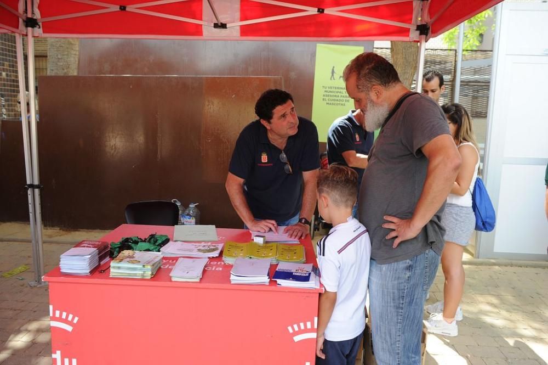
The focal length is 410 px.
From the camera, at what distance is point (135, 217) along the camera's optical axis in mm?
3461

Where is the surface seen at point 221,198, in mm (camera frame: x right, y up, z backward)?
(-742, -225, -5871)

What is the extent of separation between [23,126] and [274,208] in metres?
2.49

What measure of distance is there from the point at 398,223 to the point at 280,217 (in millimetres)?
1468

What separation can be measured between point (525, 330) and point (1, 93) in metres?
7.54

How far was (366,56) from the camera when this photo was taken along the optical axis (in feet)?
6.49

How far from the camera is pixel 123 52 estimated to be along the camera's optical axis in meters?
6.08

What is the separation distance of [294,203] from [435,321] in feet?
5.01

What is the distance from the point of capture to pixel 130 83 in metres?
5.77

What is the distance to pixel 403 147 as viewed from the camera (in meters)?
1.85

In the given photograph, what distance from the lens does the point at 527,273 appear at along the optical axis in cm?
480

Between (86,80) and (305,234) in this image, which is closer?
(305,234)

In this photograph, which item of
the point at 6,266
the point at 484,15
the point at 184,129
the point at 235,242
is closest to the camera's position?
the point at 235,242

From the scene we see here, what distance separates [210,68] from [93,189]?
2.44 m

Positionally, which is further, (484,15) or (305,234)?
(484,15)

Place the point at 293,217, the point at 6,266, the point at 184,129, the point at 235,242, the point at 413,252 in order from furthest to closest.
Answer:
the point at 184,129, the point at 6,266, the point at 293,217, the point at 235,242, the point at 413,252

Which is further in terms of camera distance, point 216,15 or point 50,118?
point 50,118

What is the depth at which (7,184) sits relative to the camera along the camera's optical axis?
20.5ft

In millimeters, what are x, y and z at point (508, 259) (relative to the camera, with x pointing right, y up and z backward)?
(2928, -963, -5160)

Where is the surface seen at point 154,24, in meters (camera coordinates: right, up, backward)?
(-1.09, 1.44, -3.78)

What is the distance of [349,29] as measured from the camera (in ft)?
12.3

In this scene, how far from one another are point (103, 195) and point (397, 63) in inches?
176

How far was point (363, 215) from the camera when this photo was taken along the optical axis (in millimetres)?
2037
